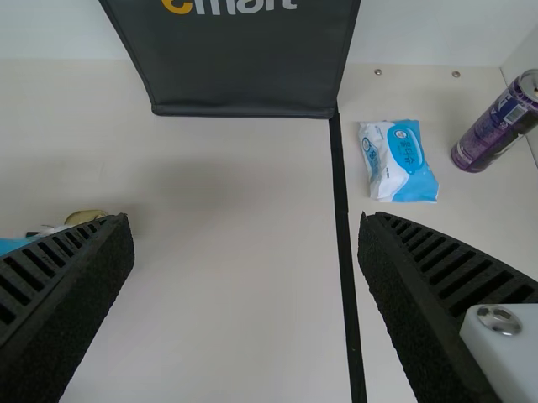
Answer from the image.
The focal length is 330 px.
### Tell me how wide the wipes pack is. [millimetres] Return JSON.
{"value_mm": 78}

### What's the as-the-crow-flies distance from the wipes pack at (402, 178) to the black strip at (357, 382) (millimetres)? Return JSON.
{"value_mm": 259}

### how long the wipes pack is (millimetres)? Return JSON.
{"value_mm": 119}

